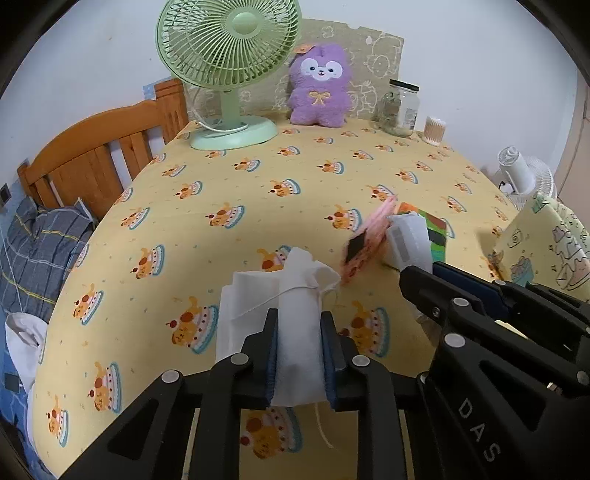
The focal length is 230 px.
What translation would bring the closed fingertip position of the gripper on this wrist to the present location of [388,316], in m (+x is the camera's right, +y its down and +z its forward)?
(0.064, 0.006, 0.017)

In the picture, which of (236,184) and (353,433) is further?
(236,184)

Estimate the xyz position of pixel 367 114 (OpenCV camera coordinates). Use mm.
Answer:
(191, -390, 508)

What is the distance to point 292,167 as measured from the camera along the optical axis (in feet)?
0.95

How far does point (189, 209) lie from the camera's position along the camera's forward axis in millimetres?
220

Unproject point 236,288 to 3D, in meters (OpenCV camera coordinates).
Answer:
(-0.035, 0.018, 0.127)

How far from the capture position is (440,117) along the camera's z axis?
49.0cm

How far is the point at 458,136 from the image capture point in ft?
1.73

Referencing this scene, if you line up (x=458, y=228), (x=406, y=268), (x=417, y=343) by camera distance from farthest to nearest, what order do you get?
(x=458, y=228), (x=417, y=343), (x=406, y=268)

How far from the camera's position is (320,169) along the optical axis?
0.939 feet

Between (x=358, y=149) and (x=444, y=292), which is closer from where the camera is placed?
(x=444, y=292)

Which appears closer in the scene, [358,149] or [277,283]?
[277,283]

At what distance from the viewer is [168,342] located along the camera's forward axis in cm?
12.7

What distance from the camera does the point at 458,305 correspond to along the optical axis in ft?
0.23

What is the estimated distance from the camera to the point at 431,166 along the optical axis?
341 mm

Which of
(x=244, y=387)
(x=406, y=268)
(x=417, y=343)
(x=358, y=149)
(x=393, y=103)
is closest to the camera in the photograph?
(x=244, y=387)

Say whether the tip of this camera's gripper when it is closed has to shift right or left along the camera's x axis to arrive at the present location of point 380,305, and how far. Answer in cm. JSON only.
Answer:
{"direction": "right", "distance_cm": 6.0}

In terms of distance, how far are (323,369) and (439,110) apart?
0.74 metres

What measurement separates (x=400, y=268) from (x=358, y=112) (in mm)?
560

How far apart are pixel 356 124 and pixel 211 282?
1.663 feet

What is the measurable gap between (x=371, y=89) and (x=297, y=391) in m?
0.65

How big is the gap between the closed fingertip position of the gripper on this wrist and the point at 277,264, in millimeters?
57

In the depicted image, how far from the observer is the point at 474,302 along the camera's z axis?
0.07 meters

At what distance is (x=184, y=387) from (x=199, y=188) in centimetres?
24.0

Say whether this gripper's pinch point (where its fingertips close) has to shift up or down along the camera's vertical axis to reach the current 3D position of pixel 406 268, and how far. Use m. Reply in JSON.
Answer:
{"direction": "up", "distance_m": 0.029}

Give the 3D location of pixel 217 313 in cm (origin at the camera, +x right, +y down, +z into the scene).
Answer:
(-5.5, 3.8, 14.5)
